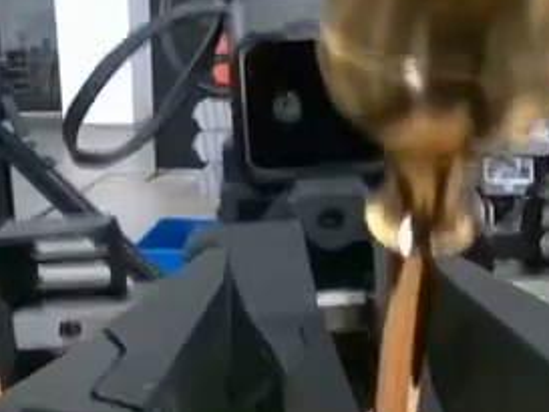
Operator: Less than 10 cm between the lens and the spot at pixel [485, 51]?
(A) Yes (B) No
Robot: A
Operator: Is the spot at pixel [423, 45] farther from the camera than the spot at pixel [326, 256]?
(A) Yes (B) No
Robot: B
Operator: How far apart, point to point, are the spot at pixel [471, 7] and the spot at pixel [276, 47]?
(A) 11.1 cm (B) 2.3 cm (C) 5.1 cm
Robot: A
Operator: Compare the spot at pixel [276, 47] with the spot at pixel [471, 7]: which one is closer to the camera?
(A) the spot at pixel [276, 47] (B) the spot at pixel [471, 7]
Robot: B
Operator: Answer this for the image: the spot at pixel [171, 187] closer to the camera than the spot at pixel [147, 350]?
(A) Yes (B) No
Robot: B
